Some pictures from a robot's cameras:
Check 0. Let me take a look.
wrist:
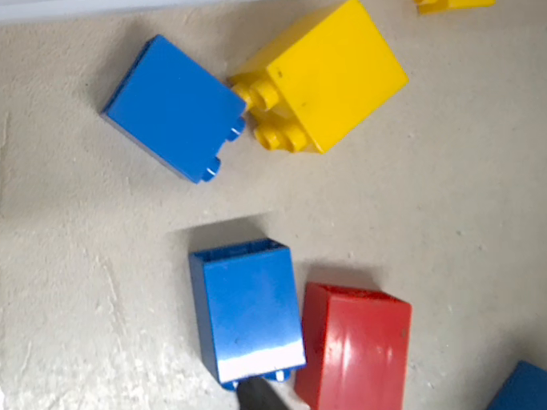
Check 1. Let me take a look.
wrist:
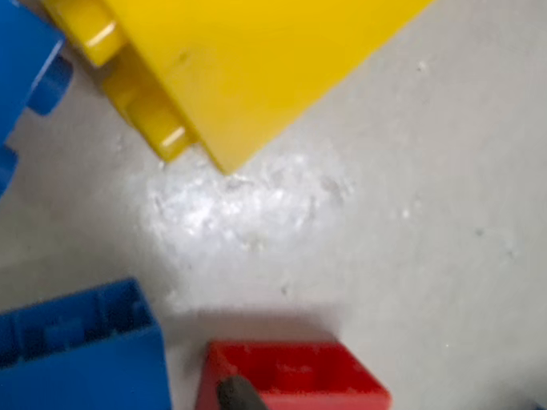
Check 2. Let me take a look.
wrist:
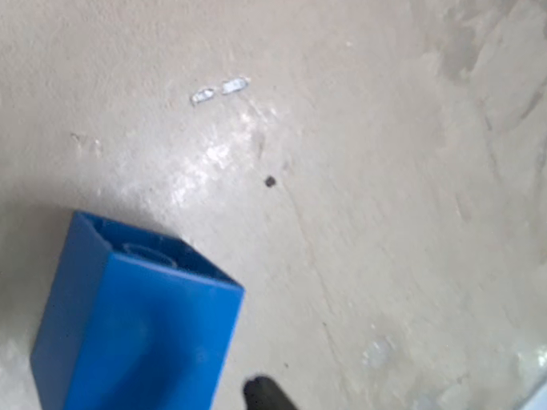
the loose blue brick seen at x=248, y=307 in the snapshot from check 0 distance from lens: 19.7 centimeters.
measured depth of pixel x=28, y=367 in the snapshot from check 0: 18.1 centimeters.
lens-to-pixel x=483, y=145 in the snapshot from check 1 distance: 13.5 centimeters.
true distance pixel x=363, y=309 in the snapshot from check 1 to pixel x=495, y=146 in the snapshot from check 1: 4.3 centimeters.
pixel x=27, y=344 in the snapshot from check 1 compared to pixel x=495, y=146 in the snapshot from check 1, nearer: Pixel x=27, y=344 in the snapshot from check 1.
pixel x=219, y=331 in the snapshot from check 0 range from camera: 19.4 centimeters.
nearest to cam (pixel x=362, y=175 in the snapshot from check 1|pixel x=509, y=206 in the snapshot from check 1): Pixel x=362, y=175 in the snapshot from check 1.
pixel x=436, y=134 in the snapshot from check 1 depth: 12.8 centimeters.
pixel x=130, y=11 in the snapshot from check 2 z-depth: 12.9 centimeters.
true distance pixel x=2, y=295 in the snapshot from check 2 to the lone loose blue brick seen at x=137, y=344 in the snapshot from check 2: 4.0 centimeters.
